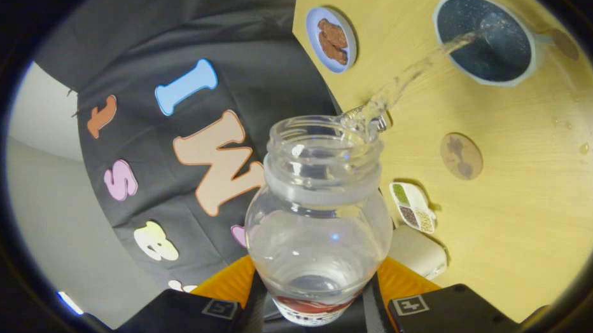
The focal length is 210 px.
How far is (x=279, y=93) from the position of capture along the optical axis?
0.728 metres

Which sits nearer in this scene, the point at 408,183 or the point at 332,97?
the point at 408,183

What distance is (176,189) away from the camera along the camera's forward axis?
746 mm

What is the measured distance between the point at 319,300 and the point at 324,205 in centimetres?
6.0

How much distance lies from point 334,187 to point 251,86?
2.517 feet

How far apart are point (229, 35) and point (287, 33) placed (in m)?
0.252

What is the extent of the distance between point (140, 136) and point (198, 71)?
1.362ft

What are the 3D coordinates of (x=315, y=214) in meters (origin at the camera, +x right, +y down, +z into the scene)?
(0.007, 0.021, 0.076)

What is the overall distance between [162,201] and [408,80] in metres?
0.950

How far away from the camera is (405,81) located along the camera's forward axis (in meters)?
0.297

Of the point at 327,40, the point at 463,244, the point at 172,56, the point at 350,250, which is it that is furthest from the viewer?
the point at 172,56

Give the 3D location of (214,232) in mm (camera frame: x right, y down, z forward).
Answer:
(-339, 306, 766)

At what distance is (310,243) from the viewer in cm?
7.7

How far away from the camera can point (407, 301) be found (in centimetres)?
6.0

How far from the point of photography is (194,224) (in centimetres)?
76.0

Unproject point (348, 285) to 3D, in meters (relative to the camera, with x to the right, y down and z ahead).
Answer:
(0.022, 0.061, 0.077)

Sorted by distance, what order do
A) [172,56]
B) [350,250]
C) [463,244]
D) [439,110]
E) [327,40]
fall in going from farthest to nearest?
1. [172,56]
2. [327,40]
3. [463,244]
4. [439,110]
5. [350,250]

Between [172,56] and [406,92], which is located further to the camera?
[172,56]

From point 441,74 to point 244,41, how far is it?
0.784 meters

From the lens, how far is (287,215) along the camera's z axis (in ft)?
0.262

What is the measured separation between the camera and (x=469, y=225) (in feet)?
0.903

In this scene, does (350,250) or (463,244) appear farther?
(463,244)

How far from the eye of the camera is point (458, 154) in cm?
25.4
